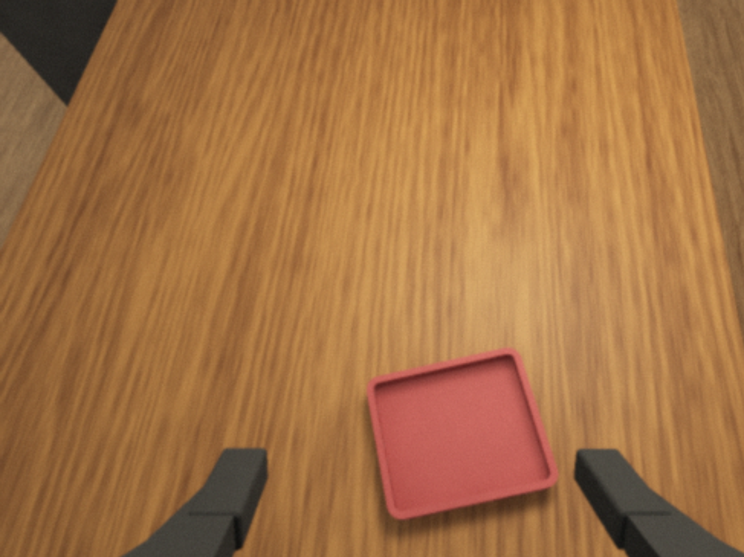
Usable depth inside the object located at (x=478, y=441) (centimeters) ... 1.6 cm
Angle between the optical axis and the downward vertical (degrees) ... 29 degrees
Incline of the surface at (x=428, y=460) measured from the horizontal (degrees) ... 0 degrees
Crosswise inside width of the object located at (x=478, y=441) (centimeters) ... 11.2 cm
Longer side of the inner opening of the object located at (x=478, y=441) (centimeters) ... 13.3 cm
